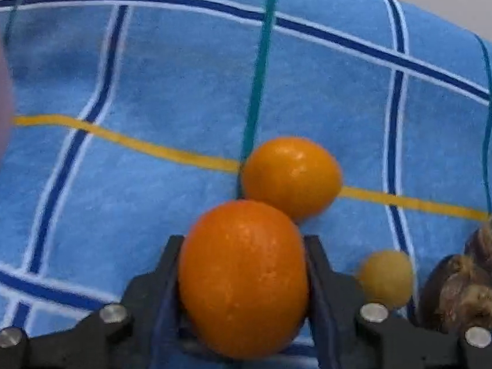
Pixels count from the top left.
The span of the big orange seen at (241, 259) from edge to edge is 3cm.
The straight-line distance between the big orange seen at (241, 259) and the blue checked cloth seen at (135, 44) is 13cm.
The depth of the blue checked cloth is 17cm.
The distance from the camera to the big orange seen at (241, 259) is 9cm.
